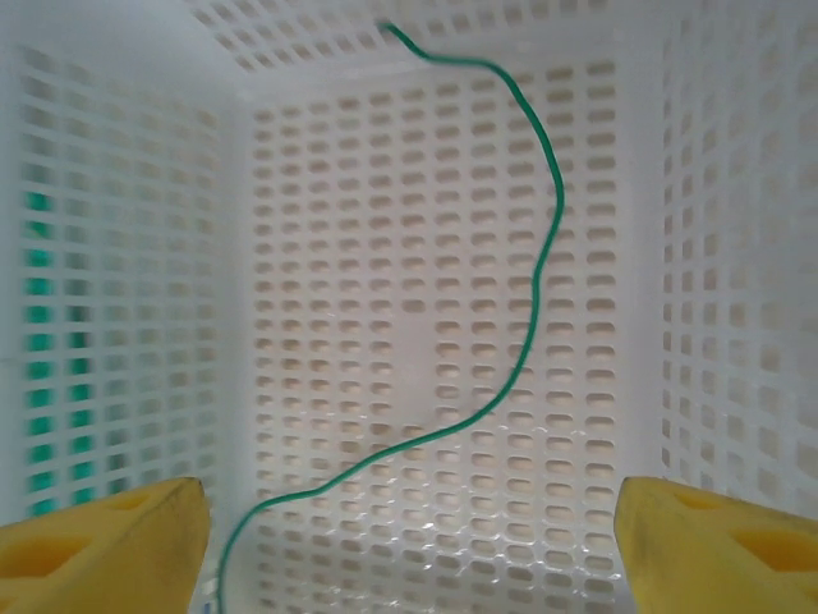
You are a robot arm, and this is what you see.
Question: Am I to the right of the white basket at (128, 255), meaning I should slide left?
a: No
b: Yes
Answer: b

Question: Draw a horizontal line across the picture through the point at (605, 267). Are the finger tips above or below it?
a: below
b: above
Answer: a

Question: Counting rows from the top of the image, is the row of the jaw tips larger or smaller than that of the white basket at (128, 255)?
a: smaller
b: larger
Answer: b

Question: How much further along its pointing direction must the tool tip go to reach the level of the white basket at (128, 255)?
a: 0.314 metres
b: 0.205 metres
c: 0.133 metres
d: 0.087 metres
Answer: c

